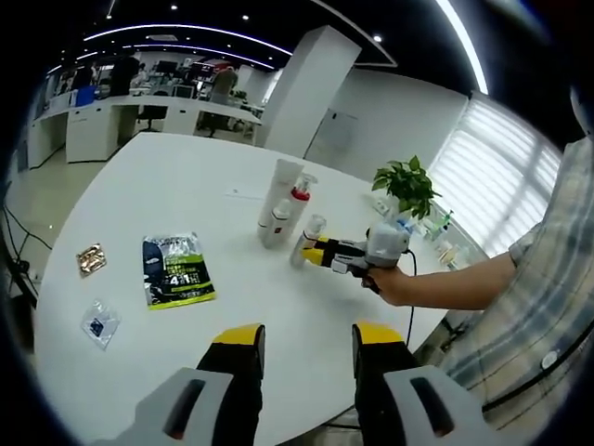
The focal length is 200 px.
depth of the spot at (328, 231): 59cm
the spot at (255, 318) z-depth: 28cm
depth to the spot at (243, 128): 394cm
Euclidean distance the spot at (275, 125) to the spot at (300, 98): 54cm
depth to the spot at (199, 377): 5cm
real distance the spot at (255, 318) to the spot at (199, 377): 25cm
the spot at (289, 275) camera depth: 39cm
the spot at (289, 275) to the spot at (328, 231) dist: 25cm
